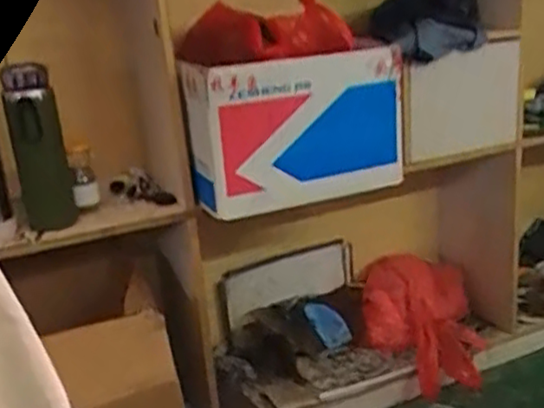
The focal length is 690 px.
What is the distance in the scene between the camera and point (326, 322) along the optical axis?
1.671m

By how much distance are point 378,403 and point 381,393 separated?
0.076 feet

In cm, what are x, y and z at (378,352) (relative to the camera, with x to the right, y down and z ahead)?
(25.5, 35.3, 163.4)

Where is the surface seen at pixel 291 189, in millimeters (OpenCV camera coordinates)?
(34, -26, 1205)

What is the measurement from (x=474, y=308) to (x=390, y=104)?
3.036ft

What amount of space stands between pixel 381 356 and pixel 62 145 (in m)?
0.874

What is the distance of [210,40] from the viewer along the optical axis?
50.96 inches

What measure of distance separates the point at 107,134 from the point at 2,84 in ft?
1.033

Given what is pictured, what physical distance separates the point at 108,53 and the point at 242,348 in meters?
0.752

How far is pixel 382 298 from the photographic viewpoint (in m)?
1.678

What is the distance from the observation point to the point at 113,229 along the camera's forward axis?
124.0cm

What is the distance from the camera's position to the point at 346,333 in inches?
65.92

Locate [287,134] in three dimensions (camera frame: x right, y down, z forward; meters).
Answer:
(0.026, -0.120, 1.201)

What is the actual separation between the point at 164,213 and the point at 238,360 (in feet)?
1.769

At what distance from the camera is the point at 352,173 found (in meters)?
1.296

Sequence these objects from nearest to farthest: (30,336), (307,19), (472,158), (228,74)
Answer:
(30,336) → (228,74) → (307,19) → (472,158)

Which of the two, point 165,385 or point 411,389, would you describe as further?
point 411,389

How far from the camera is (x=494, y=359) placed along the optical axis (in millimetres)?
1845

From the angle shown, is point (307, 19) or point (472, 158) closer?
point (307, 19)

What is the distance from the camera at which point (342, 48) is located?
1.229m

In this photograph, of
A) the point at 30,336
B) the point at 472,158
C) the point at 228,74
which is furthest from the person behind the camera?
the point at 472,158

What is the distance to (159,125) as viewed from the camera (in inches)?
51.93

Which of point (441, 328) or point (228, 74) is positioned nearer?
point (228, 74)
